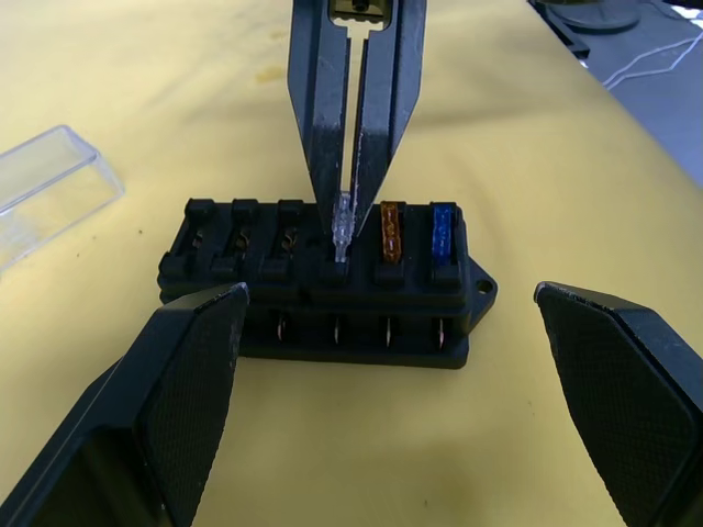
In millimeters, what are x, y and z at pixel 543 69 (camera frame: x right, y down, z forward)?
(101, -103, 224)

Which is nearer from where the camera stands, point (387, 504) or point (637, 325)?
point (637, 325)

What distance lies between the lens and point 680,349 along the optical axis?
0.065 m

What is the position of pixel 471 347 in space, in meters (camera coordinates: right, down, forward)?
(0.038, 0.026, 0.137)

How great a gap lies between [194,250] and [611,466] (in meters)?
0.122

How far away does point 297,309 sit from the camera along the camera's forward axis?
129 millimetres

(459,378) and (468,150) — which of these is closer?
(459,378)

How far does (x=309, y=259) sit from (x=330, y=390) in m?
0.040

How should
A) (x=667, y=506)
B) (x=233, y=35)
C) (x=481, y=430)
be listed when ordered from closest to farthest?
1. (x=667, y=506)
2. (x=481, y=430)
3. (x=233, y=35)

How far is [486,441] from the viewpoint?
4.62 inches

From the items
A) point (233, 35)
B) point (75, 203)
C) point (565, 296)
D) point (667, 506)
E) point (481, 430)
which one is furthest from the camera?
point (233, 35)

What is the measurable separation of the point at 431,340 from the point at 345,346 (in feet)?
0.087

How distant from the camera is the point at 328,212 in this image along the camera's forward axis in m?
0.125

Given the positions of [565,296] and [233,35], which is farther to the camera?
[233,35]

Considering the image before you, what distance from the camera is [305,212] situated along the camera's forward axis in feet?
0.463

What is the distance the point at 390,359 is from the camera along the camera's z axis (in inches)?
5.24

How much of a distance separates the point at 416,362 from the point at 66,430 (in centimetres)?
9.7

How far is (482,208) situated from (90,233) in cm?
15.9

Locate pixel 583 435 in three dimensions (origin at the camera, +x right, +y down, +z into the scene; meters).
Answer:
(0.045, 0.033, 0.083)

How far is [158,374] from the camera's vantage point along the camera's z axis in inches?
2.44

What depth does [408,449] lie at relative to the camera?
11.9 centimetres

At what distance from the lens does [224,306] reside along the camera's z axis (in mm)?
86

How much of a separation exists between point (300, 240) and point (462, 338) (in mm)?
58
